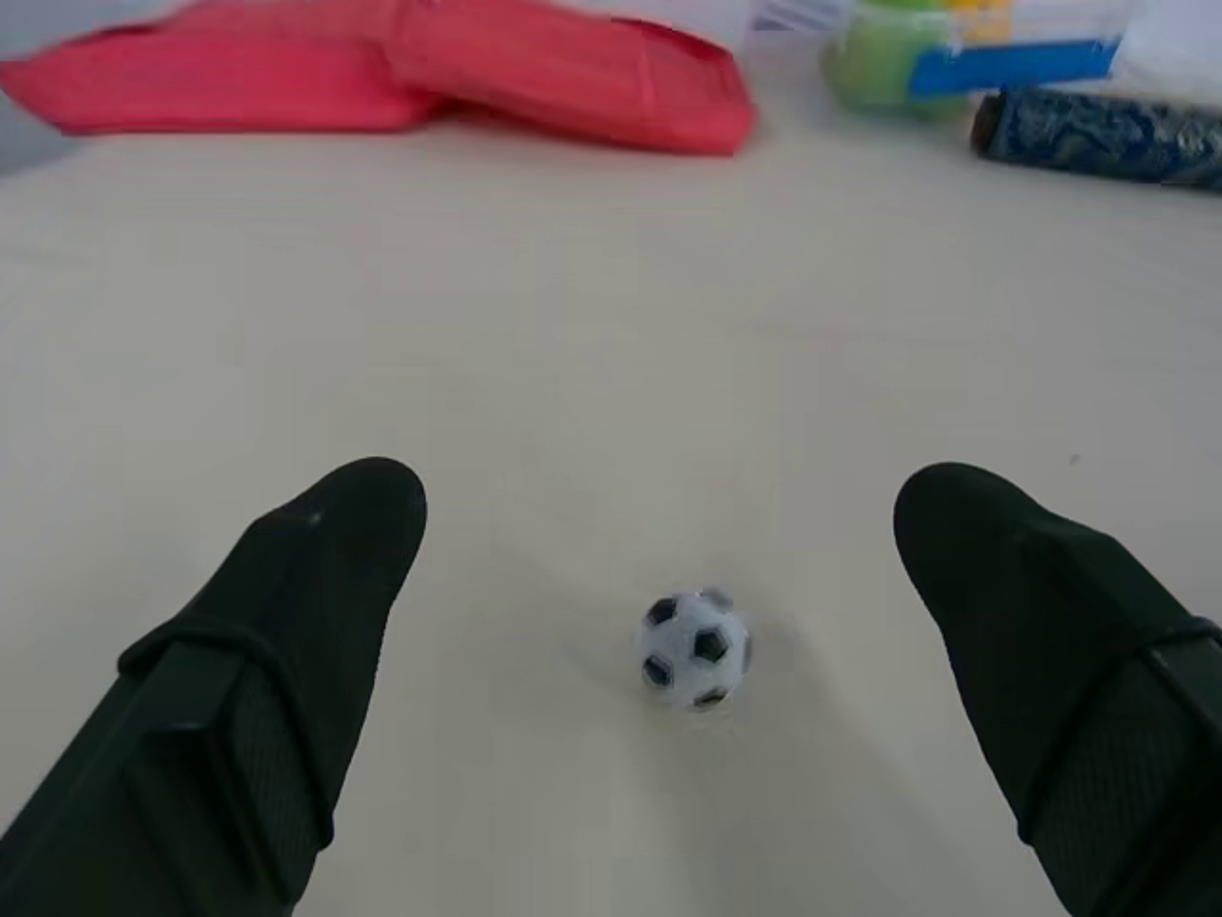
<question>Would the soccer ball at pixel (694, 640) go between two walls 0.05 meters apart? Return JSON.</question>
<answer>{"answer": true}</answer>
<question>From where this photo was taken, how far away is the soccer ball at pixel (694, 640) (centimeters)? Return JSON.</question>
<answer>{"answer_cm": 14.6}</answer>
